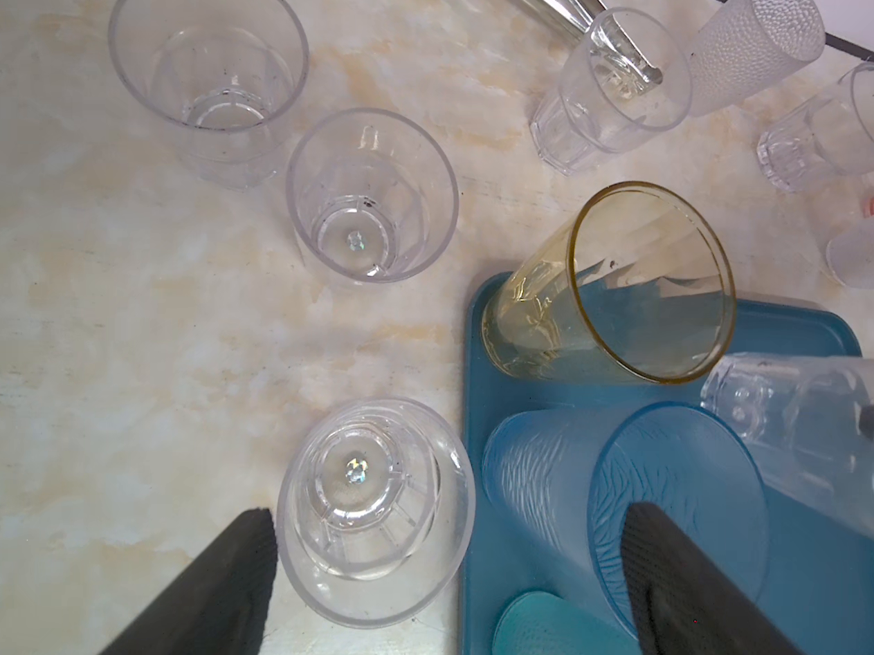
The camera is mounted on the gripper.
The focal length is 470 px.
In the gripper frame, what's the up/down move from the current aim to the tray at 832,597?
down by 28.3 centimeters
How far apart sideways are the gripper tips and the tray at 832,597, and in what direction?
right by 30.0 centimeters
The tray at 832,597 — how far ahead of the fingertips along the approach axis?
around 15.1 centimeters
